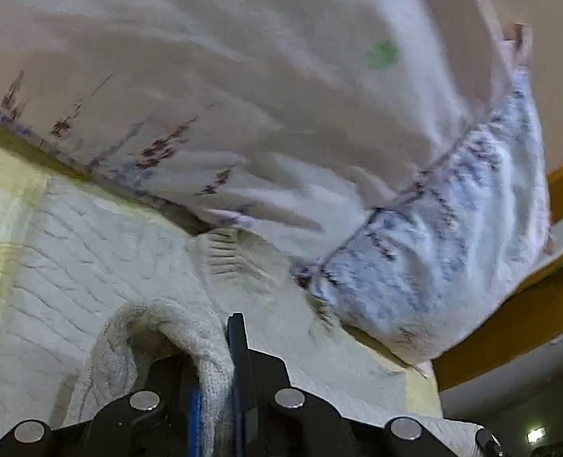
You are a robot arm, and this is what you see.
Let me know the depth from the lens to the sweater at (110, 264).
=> 0.213 m.
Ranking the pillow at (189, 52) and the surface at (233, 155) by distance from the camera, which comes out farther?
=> The surface at (233, 155).
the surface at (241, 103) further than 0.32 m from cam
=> No.
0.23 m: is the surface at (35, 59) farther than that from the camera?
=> No.
